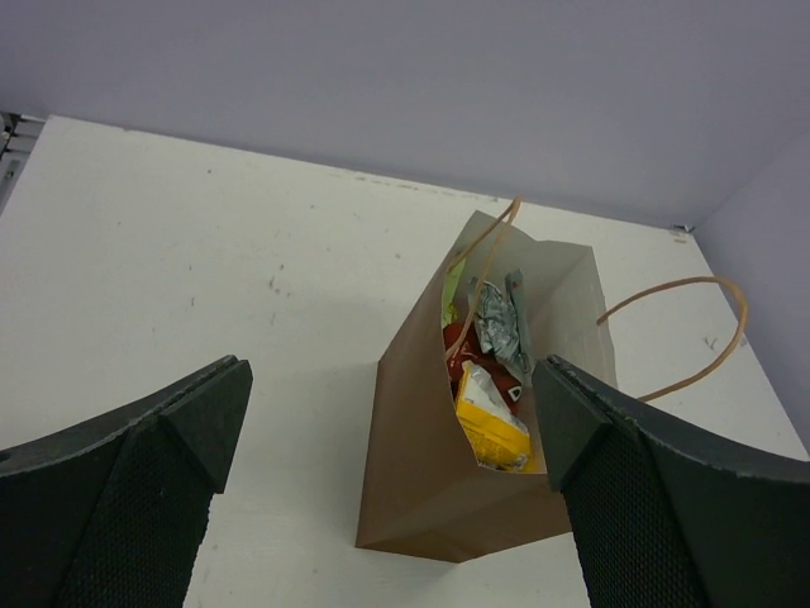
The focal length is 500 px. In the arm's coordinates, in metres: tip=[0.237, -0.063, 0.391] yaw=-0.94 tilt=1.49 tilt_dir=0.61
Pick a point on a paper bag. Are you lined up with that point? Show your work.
Paper bag: pixel (434, 506)
Spot straight below the gripper: (270, 582)
Gap right in the image ≈ 0.089 m
Gap up in the image ≈ 0.025 m
Image right, in the arm's axes = (cos(yaw), sin(yaw)) = (cos(-0.94), sin(-0.94)) = (0.590, -0.808)
Image up, in the arm's axes = (-sin(yaw), cos(yaw)) = (0.808, 0.590)
Move = gap right × image right + gap up × image up = 0.089 × (0.590, -0.808) + 0.025 × (0.808, 0.590) = (0.073, -0.057) m
Target = tip + move = (0.237, -0.063) + (0.073, -0.057) = (0.310, -0.120) m
Length of the move = √(0.073² + (-0.057)²) = 0.093 m
Lined up (within 0.02 m)? 0.093 ≥ 0.02, so no
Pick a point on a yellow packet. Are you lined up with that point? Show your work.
Yellow packet: pixel (499, 437)
Spot straight below the gripper: (270, 582)
Gap right in the image ≈ 0.142 m
Gap up in the image ≈ 0.079 m
Image right, in the arm's axes = (cos(yaw), sin(yaw)) = (cos(-0.94), sin(-0.94)) = (0.590, -0.808)
Image up, in the arm's axes = (-sin(yaw), cos(yaw)) = (0.808, 0.590)
Move = gap right × image right + gap up × image up = 0.142 × (0.590, -0.808) + 0.079 × (0.808, 0.590) = (0.148, -0.068) m
Target = tip + move = (0.237, -0.063) + (0.148, -0.068) = (0.385, -0.131) m
Length of the move = √(0.148² + (-0.068)²) = 0.163 m
Lined up (within 0.02 m)? 0.163 ≥ 0.02, so no
